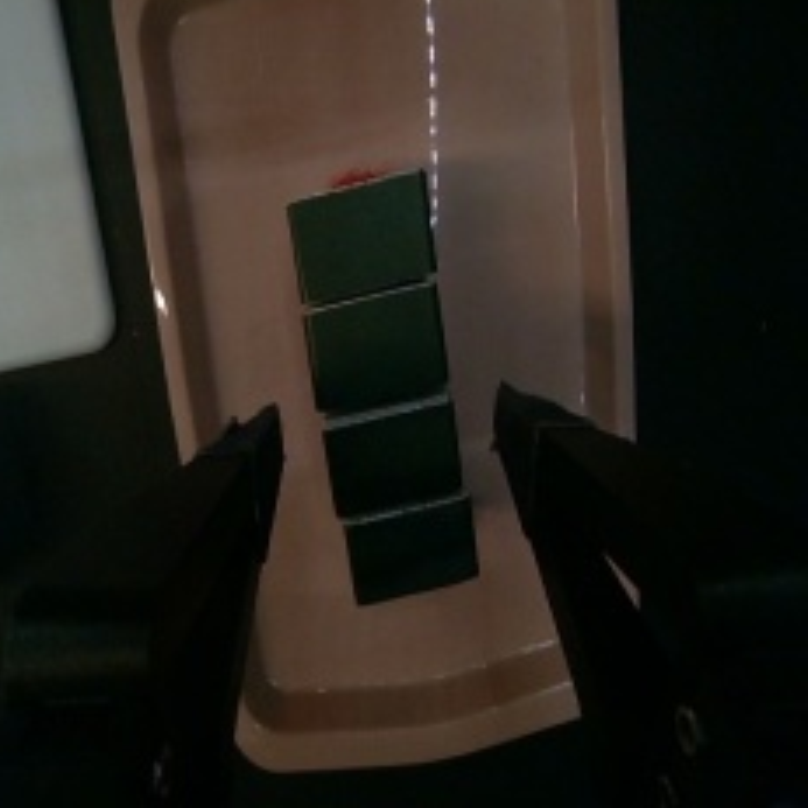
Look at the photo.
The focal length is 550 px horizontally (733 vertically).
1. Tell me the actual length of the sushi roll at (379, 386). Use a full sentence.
Measured end to end, the sushi roll at (379, 386) is approximately 3.5 cm.
